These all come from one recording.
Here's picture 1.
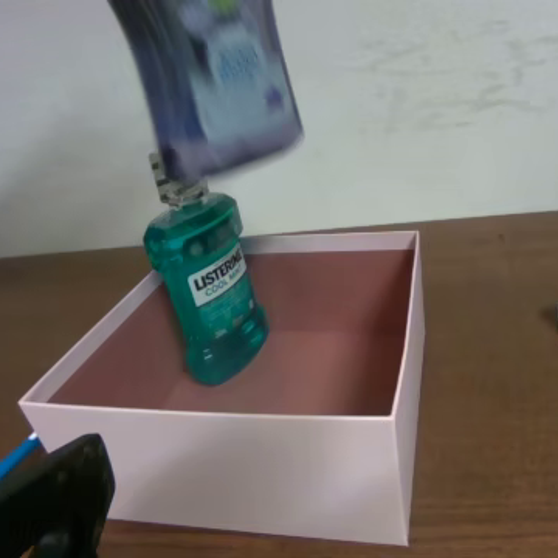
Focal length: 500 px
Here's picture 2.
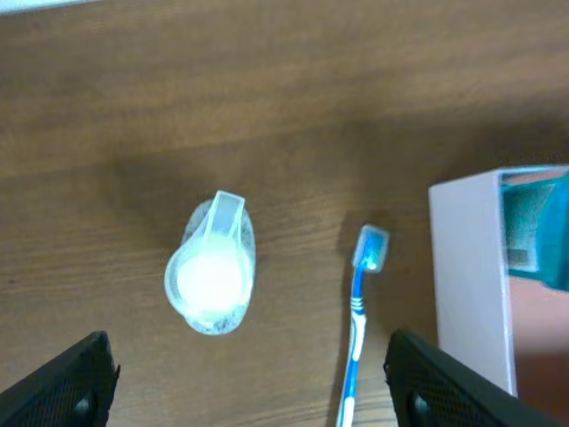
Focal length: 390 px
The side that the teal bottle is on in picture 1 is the left.
